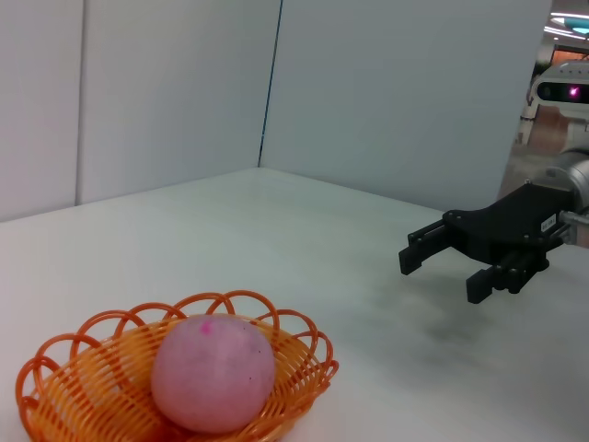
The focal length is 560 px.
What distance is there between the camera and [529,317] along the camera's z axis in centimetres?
47.6

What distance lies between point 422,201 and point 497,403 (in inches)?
19.00

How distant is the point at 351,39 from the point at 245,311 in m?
0.511

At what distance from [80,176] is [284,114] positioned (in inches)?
14.52

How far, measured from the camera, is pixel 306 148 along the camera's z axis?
0.849m

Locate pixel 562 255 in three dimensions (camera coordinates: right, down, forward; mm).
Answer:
(316, 37, 652)

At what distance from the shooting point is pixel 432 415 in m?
0.324

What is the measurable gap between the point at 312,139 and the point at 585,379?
1.760ft

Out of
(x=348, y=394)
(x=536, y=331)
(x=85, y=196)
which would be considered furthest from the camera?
(x=85, y=196)

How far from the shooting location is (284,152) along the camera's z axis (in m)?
0.862

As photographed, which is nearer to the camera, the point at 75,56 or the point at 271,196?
the point at 75,56

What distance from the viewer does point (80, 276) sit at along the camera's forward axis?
0.426m

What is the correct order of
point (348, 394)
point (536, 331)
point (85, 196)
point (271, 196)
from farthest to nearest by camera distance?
1. point (271, 196)
2. point (85, 196)
3. point (536, 331)
4. point (348, 394)

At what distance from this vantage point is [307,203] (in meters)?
0.712

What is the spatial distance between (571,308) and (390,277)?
0.162 meters

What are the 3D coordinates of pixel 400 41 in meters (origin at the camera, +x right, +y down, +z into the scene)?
(0.152, -0.246, 0.764)

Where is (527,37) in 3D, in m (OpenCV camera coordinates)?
(0.300, -0.233, 0.708)

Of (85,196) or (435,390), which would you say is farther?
(85,196)

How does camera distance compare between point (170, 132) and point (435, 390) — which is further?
point (170, 132)

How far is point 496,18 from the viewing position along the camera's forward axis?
71.6 cm

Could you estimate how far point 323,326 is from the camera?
0.406m

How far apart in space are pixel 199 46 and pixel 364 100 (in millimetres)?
255

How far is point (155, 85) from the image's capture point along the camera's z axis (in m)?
0.618
